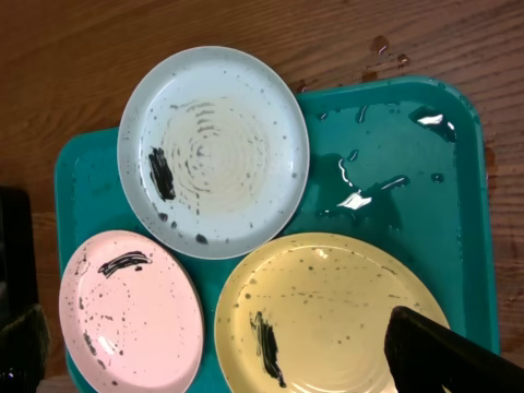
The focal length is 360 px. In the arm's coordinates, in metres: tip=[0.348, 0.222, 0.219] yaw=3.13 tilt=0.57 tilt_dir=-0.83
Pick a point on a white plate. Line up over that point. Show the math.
White plate: at (212, 119)
Going straight down, the gripper lands at: (319, 234)
Error right in the picture: about -0.097 m
Error up in the picture: about 0.099 m
Picture right, in the arm's axes = (cos(yaw), sin(yaw)) = (cos(3.13), sin(3.13)) = (-1.000, 0.012)
Picture up, in the arm's axes = (-sin(yaw), cos(yaw)) = (-0.012, -1.000)
Move = error right * picture right + error up * picture up = -0.097 * (-1.000, 0.012) + 0.099 * (-0.012, -1.000) = (0.096, -0.100) m
New position = tip + move = (0.348, 0.222) + (0.096, -0.100) = (0.444, 0.122) m
Length of the move = sqrt(0.096^2 + (-0.100)^2) = 0.139 m
Already lined up (within 0.02 m)? 0.139 >= 0.02, so no
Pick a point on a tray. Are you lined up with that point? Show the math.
Tray: at (413, 164)
Going straight down, the gripper lands at: (319, 234)
Error right in the picture: about 0.066 m
Error up in the picture: about 0.056 m
Picture right, in the arm's axes = (cos(yaw), sin(yaw)) = (cos(3.13), sin(3.13)) = (-1.000, 0.012)
Picture up, in the arm's axes = (-sin(yaw), cos(yaw)) = (-0.012, -1.000)
Move = error right * picture right + error up * picture up = 0.066 * (-1.000, 0.012) + 0.056 * (-0.012, -1.000) = (-0.067, -0.055) m
New position = tip + move = (0.348, 0.222) + (-0.067, -0.055) = (0.281, 0.167) m
Length of the move = sqrt((-0.067)^2 + (-0.055)^2) = 0.087 m
Lined up (within 0.02 m)? 0.087 >= 0.02, so no
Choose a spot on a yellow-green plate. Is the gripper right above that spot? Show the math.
Yellow-green plate: at (313, 289)
Going straight down, the gripper lands at: (319, 234)
Error right in the picture: about -0.006 m
Error up in the picture: about -0.049 m
Picture right, in the arm's axes = (cos(yaw), sin(yaw)) = (cos(3.13), sin(3.13)) = (-1.000, 0.012)
Picture up, in the arm's axes = (-sin(yaw), cos(yaw)) = (-0.012, -1.000)
Move = error right * picture right + error up * picture up = -0.006 * (-1.000, 0.012) + (-0.049) * (-0.012, -1.000) = (0.007, 0.049) m
New position = tip + move = (0.348, 0.222) + (0.007, 0.049) = (0.355, 0.271) m
Length of the move = sqrt(0.007^2 + 0.049^2) = 0.049 m
Lined up (within 0.02 m)? 0.049 >= 0.02, so no
